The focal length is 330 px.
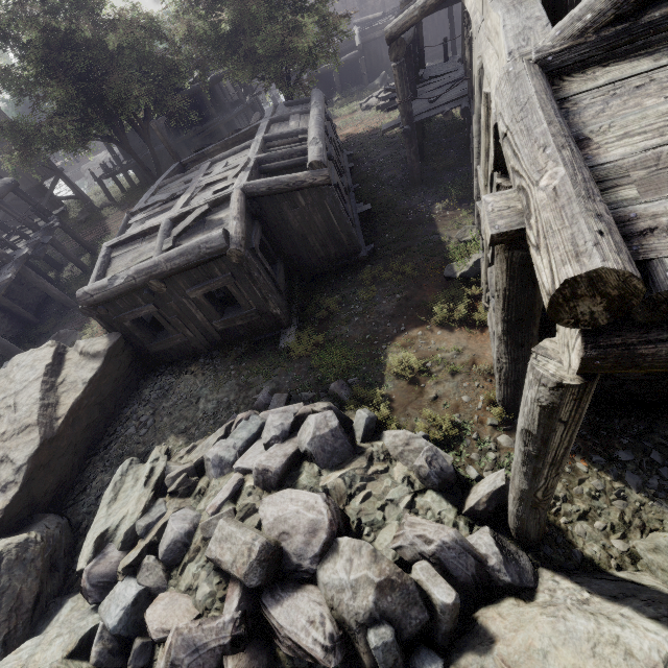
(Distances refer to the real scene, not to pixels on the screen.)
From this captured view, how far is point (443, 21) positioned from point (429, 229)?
27198 millimetres

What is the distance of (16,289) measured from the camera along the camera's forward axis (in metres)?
16.5

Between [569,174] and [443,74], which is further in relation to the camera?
[443,74]

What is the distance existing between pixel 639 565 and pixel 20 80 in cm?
2714

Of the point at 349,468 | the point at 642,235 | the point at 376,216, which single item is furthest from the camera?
the point at 376,216

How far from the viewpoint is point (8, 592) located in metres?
5.31

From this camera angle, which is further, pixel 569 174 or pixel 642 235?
pixel 569 174

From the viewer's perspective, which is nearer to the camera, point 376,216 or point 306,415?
point 306,415

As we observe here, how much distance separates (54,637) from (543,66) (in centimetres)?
879

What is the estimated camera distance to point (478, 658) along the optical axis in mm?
3463

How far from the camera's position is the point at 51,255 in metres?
22.5

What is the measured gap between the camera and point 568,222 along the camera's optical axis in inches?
72.9

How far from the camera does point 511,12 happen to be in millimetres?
3648

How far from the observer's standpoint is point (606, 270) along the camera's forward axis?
1631 millimetres

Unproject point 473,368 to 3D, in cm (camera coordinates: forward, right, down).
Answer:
(649, 271, 68)

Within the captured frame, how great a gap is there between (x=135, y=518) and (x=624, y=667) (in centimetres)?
659

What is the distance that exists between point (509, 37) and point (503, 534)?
5.80 meters

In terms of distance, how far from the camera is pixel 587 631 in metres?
3.21

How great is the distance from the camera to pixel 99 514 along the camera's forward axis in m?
6.25

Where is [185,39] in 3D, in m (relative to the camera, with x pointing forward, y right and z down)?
(16.25, -7.24, -14.35)

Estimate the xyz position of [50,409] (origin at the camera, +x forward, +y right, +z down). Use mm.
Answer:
(7582, -6433, 1718)

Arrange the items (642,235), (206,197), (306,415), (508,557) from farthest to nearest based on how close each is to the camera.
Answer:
(206,197)
(306,415)
(508,557)
(642,235)

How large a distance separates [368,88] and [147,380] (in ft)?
94.7
